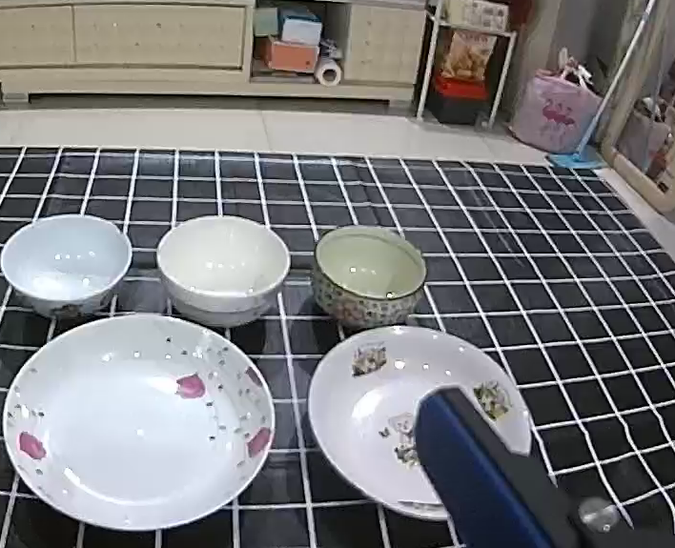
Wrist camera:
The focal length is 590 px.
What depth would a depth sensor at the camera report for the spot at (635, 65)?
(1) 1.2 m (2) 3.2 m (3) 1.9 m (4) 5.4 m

3

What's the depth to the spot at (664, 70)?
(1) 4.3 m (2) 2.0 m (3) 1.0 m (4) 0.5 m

2

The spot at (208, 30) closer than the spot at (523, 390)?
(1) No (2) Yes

1

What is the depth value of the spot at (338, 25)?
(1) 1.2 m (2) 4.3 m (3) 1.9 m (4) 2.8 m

3

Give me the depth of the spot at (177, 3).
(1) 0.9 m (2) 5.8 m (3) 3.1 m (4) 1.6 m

4

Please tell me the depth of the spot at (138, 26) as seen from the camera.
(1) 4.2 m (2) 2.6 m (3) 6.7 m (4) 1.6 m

4

